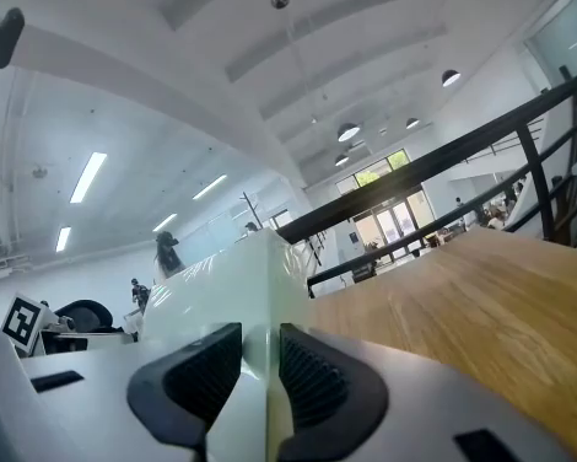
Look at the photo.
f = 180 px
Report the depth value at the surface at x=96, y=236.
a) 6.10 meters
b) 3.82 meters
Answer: b)
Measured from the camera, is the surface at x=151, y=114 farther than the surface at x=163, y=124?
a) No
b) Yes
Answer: a)
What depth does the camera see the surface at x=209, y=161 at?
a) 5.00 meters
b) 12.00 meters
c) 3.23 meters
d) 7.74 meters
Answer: a)
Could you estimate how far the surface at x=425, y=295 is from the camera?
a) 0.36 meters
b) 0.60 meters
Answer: a)
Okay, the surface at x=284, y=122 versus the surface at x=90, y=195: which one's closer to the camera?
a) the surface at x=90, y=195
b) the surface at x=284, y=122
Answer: a)
